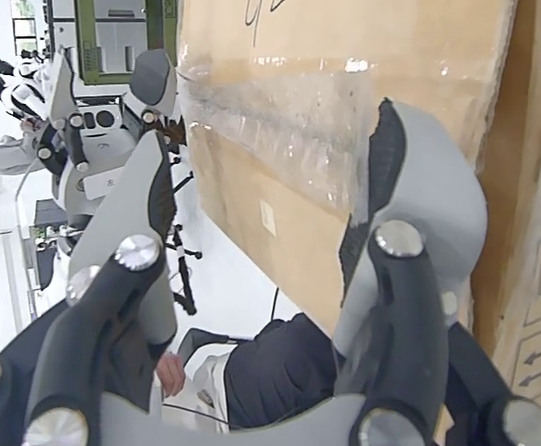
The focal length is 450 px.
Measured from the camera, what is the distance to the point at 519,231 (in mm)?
141

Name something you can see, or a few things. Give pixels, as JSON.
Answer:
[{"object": "tape", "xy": [295, 100]}]

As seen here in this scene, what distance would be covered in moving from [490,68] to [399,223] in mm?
73

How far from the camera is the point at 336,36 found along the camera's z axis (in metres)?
0.182

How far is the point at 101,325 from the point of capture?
73 mm

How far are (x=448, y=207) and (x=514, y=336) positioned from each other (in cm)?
9.8

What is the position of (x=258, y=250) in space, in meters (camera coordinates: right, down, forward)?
(-0.013, 0.020, 0.330)

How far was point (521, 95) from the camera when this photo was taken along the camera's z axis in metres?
0.126

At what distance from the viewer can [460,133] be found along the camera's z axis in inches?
5.10

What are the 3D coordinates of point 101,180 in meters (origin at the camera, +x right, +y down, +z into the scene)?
(-0.128, -0.030, 0.321)

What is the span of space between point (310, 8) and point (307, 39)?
0.047 ft

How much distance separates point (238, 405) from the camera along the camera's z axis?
1009 mm

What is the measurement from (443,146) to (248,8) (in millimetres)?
199

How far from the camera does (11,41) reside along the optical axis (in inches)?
225.41

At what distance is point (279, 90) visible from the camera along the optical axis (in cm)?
23.4
